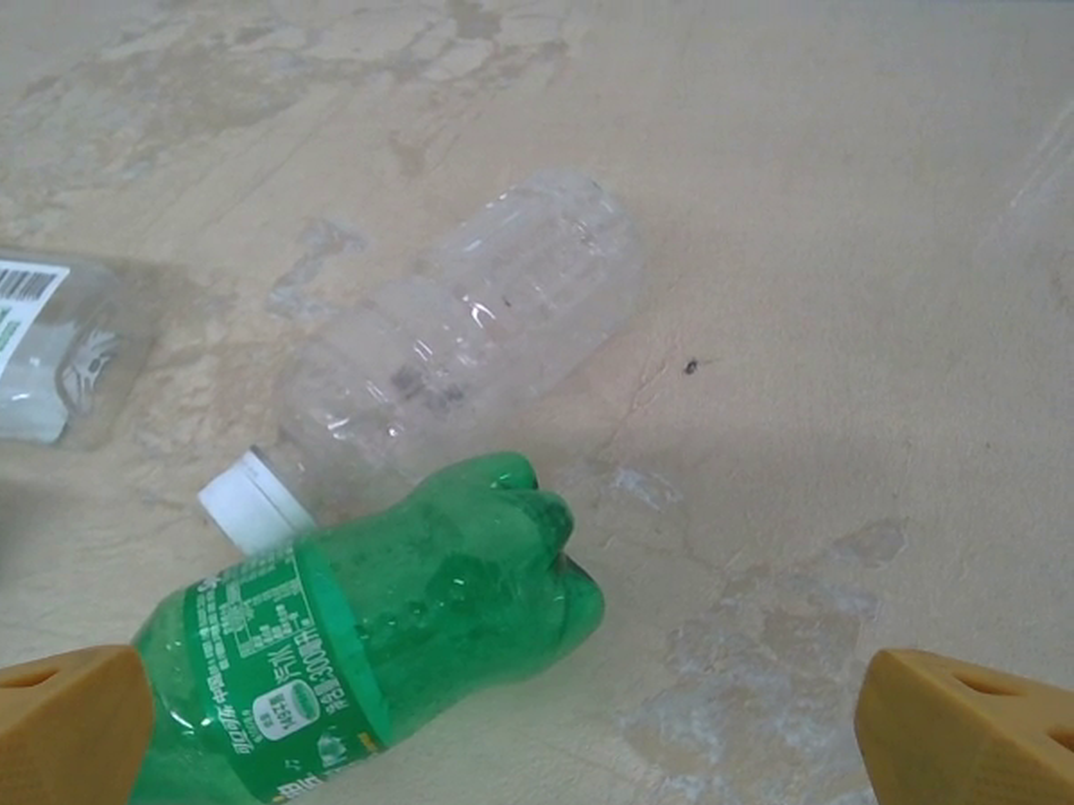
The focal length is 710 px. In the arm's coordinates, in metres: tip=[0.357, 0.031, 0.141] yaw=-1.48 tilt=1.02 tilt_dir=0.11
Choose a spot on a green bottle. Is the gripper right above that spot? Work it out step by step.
Green bottle: pixel (377, 655)
Spot straight below the gripper: (511, 775)
Offset right in the picture ≈ -0.031 m
Offset up in the picture ≈ 0.021 m
Picture right, in the arm's axes = (cos(yaw), sin(yaw)) = (cos(-1.48), sin(-1.48)) = (0.091, -0.996)
Picture up, in the arm's axes = (-sin(yaw), cos(yaw)) = (0.996, 0.091)
Move = offset right · picture right + offset up · picture up = -0.031 · (0.091, -0.996) + 0.021 · (0.996, 0.091) = (0.018, 0.033) m
New position = tip + move = (0.357, 0.031) + (0.018, 0.033) = (0.375, 0.064) m
Distance to move = √(0.018² + 0.033²) = 0.038 m
Lined up (within 0.02 m)? 0.038 ≥ 0.02, so no
